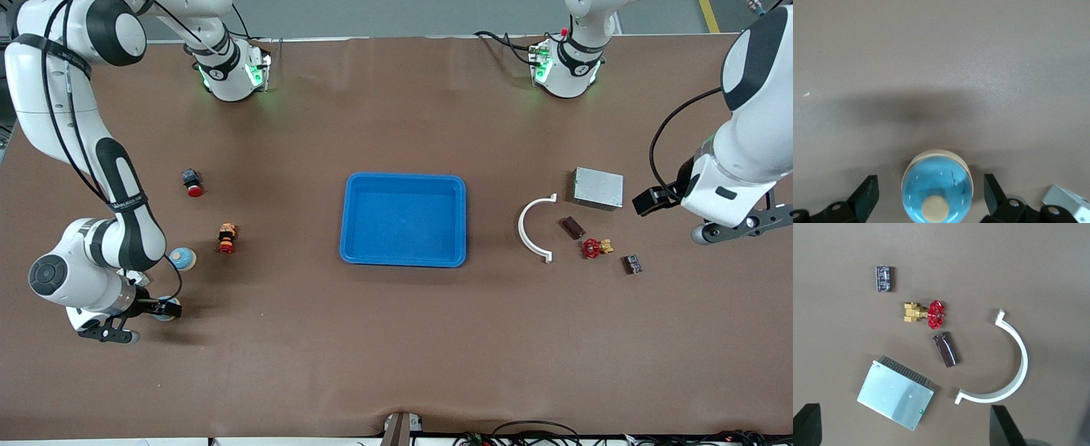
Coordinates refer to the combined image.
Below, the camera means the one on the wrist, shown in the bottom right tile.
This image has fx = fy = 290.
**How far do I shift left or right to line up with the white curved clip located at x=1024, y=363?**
Right by 7.4 inches.

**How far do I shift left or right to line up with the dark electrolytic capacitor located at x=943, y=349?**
Right by 1.9 inches.

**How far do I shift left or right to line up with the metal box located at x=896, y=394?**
Left by 1.7 inches.

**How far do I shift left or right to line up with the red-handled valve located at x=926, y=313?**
Right by 0.6 inches.

